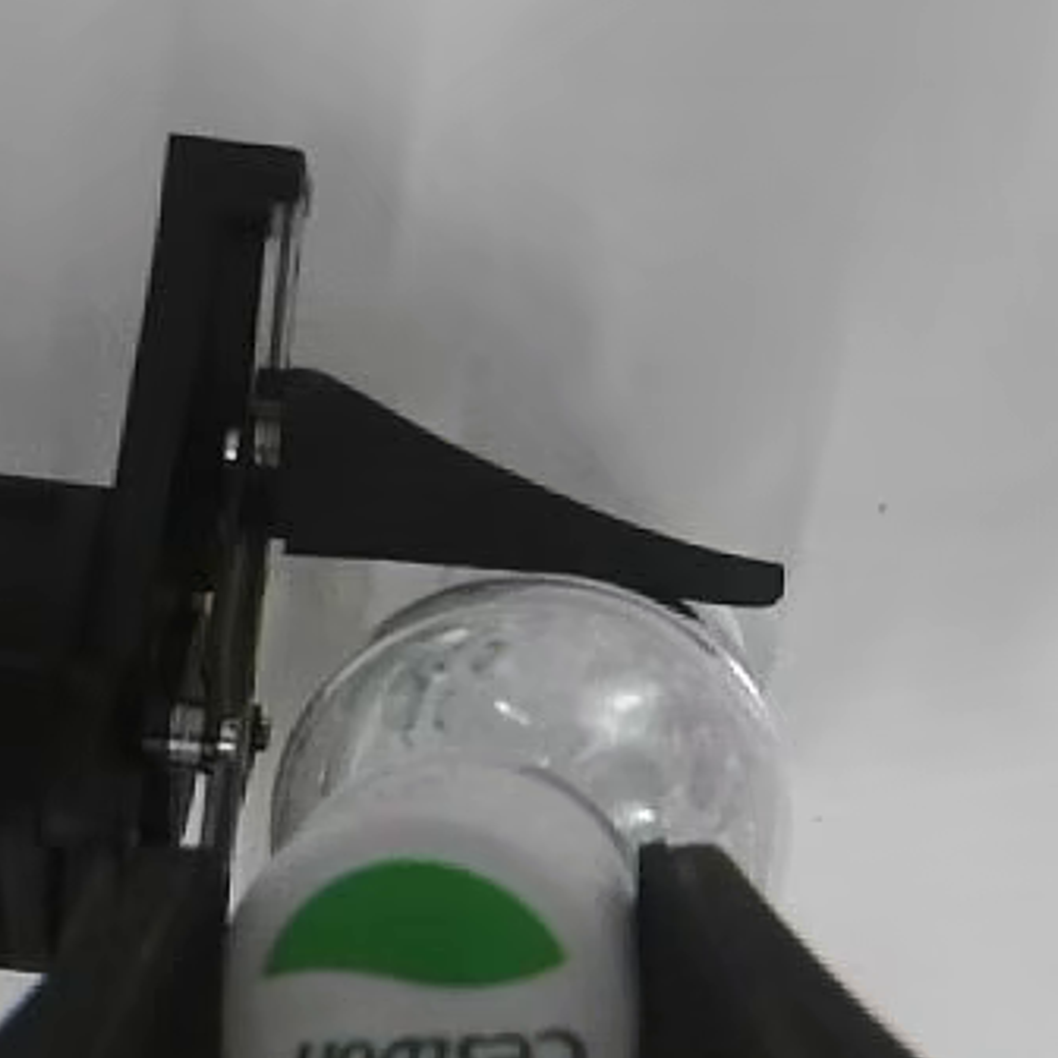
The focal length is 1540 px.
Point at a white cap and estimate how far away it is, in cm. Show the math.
Position in the image: (432, 1018)
Edge pixels: (228, 998), (634, 998)
Apparent size = 634 - 228 = 406 px
Physical size ≈ 2.8 cm
Depth = focal length * physical size / apparent size = 1540 * 2.8 / 406 = 10.6 cm
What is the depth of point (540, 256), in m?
0.271
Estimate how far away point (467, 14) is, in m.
0.266
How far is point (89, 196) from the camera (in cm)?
27.9
